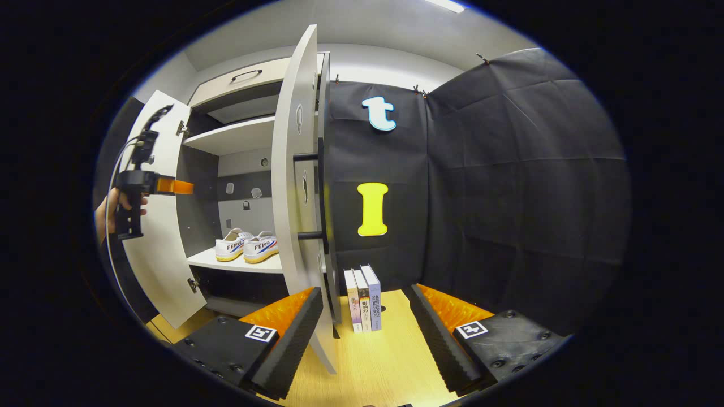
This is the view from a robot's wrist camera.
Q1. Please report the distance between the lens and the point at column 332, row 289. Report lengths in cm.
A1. 44 centimeters.

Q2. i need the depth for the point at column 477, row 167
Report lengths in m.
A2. 0.69 meters.

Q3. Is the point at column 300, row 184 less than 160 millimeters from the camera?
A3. No.

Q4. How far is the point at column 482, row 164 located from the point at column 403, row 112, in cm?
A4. 61 centimeters.

